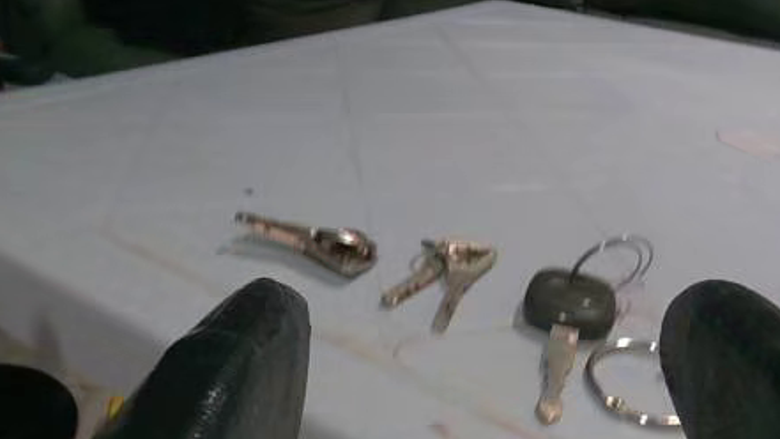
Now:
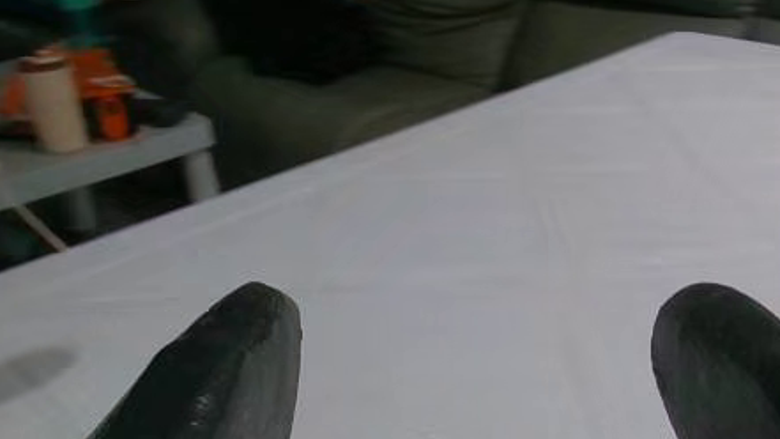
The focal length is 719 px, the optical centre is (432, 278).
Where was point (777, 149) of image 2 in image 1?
[543, 70]
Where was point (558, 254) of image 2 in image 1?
[359, 114]
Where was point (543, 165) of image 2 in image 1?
[361, 71]
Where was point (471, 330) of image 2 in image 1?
[287, 146]
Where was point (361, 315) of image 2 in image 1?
[208, 138]
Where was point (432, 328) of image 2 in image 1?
[259, 144]
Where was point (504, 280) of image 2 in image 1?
[317, 125]
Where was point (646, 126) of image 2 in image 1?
[449, 53]
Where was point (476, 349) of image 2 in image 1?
[289, 154]
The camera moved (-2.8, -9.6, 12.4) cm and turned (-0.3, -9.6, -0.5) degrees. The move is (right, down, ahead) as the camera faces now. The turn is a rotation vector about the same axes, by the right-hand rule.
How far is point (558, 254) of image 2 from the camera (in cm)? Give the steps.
Match in image 1: (359, 114)
Lens distortion: small
With the camera's turn undone = (359, 114) rotated by (0.3, 9.6, 0.5) degrees = (481, 110)
Parallax in y = 110 − 254 = -144 px
Pixels from centre = 110 − 278 = -168 px
Depth = (focal length × move down − pixels from centre × move ahead) ÷ parallax = (719 × (-9.6) − (-168) × 12.4) ÷ (-144) = (-6902.4 − (-2083.2)) ÷ (-144) = -4819.2 ÷ (-144) = 33.5 cm
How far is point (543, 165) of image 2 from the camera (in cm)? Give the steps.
Match in image 1: (361, 71)
Lens distortion: small
With the camera's turn undone = (361, 71) rotated by (0.3, 9.6, 0.5) degrees = (484, 67)
Parallax in y = 67 − 165 = -98 px
Pixels from centre = 67 − 278 = -211 px
Depth = (focal length × move down − pixels from centre × move ahead) ÷ parallax = (719 × (-9.6) − (-211) × 12.4) ÷ (-98) = (-6902.4 − (-2616.4)) ÷ (-98) = -4286 ÷ (-98) = 43.7 cm
